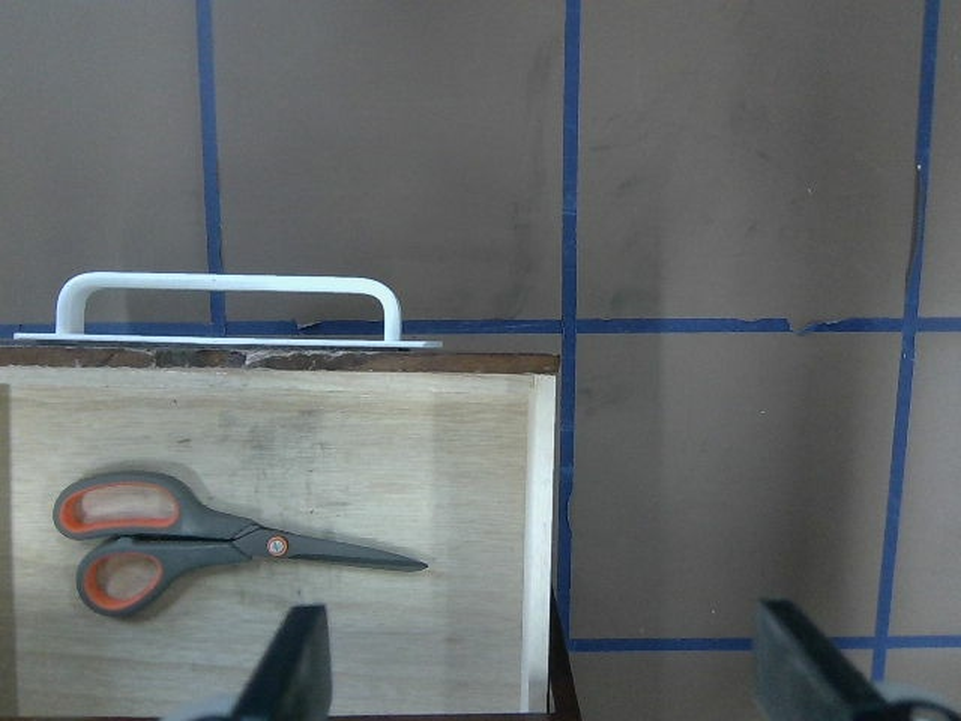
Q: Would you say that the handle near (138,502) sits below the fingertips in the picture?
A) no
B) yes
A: A
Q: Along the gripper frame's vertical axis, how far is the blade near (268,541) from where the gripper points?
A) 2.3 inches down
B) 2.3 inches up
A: A
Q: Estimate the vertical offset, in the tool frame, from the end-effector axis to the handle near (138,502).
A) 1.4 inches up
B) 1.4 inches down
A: B
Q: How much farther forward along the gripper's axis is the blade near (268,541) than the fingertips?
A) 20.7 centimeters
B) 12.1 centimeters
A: A
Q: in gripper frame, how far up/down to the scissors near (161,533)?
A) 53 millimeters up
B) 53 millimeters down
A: B
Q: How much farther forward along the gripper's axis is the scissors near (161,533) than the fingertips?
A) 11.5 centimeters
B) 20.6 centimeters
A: B
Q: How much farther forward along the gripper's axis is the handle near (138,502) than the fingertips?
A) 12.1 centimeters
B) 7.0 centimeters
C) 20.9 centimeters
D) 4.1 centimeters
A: C
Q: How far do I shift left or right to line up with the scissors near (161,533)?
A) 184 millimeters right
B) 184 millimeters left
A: B
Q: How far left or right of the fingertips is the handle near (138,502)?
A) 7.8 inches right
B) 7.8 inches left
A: B
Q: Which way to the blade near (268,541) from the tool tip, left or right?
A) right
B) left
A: B
